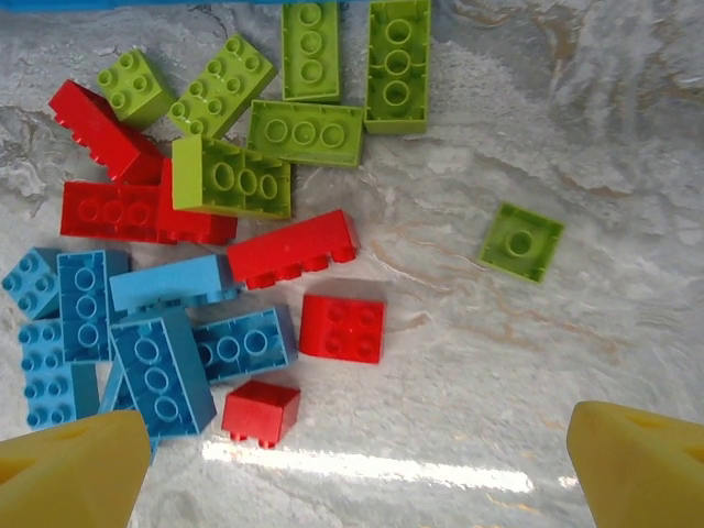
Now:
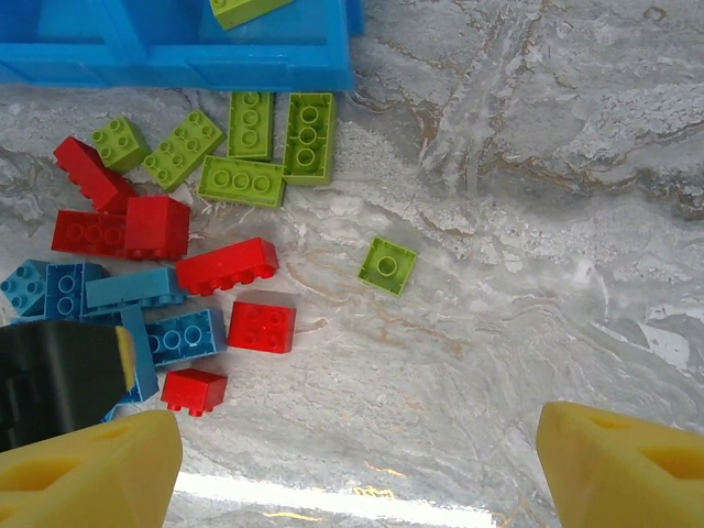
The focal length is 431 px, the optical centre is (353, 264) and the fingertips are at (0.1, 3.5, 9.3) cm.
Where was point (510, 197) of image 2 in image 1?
[686, 139]
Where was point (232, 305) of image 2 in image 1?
[302, 299]
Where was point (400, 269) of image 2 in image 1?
[539, 247]
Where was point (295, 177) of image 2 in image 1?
[383, 123]
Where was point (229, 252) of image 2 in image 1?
[298, 232]
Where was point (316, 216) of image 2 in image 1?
[407, 176]
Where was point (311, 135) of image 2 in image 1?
[403, 62]
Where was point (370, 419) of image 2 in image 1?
[492, 442]
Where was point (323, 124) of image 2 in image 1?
[420, 45]
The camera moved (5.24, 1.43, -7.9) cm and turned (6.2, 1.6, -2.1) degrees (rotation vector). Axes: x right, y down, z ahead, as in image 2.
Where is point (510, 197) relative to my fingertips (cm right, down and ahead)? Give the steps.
Same point in image 1: (686, 139)
Lens distortion: small
Without the rotation = (686, 139) rotated by (-6.2, -1.6, 2.1) degrees = (663, 202)
Parallax in x = 663 − 510 = 153 px
Pixels from centre = 663 − 353 = 310 px
Depth = (focal length × move right − pixels from centre × move ahead) / parallax = (431 × 5.24 − 310 × (-7.9)) / 153 = (2258.44 − (-2449)) / 153 = 4707.44 / 153 = 30.8 cm
Right of the camera = (x − centre x) × depth / focal length = (510 − 353) × 30.8 / 431 = 11.2 cm
Down from the camera = (y − centre y) × depth / focal length = (197 − 264) × 30.8 / 431 = -4.8 cm
Offset = (right, down, depth) − fingertips = (11.2, -4.8, 30.8) − (0.1, 3.5, 9.3) = (11.1, -8.3, 21.5) cm
Between the fingers? no
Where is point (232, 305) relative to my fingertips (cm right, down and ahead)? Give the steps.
Same point in image 1: (302, 299)
Lens distortion: small
Without the rotation = (302, 299) rotated by (-6.2, -1.6, 2.1) degrees = (287, 345)
Parallax in x = 287 − 232 = 55 px
Pixels from centre = 287 − 353 = -66 px
Depth = (focal length × move right − pixels from centre × move ahead) / parallax = (431 × 5.24 − (-66) × (-7.9)) / 55 = (2258.44 − 521.4) / 55 = 1737.04 / 55 = 31.6 cm
Right of the camera = (x − centre x) × depth / focal length = (232 − 353) × 31.6 / 431 = -8.9 cm
Down from the camera = (y − centre y) × depth / focal length = (305 − 264) × 31.6 / 431 = 3.0 cm
Offset = (right, down, depth) − fingertips = (-8.9, 3.0, 31.6) − (0.1, 3.5, 9.3) = (-9.0, -0.5, 22.3) cm
Between the fingers? no
